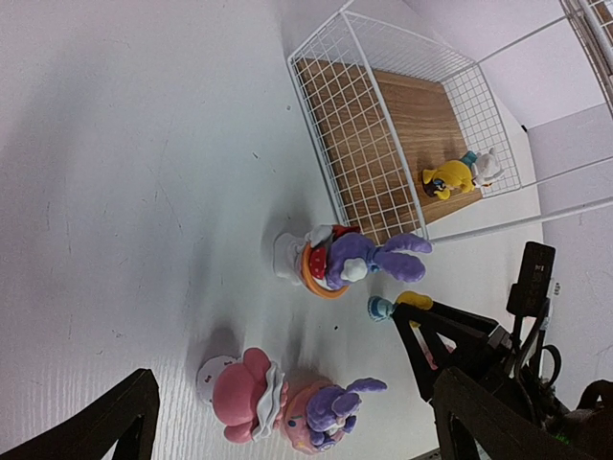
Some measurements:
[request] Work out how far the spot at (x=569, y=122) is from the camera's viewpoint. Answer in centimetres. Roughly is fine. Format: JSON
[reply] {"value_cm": 68}
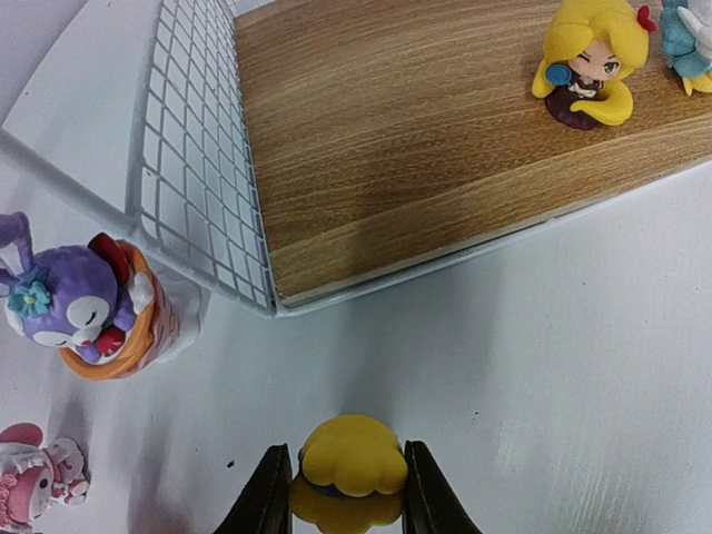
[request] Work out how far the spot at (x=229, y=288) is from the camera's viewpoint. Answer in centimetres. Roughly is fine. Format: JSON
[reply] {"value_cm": 10}
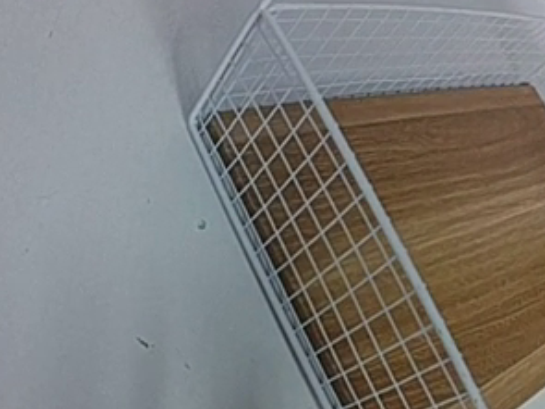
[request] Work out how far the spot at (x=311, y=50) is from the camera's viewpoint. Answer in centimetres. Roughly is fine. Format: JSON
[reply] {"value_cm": 37}
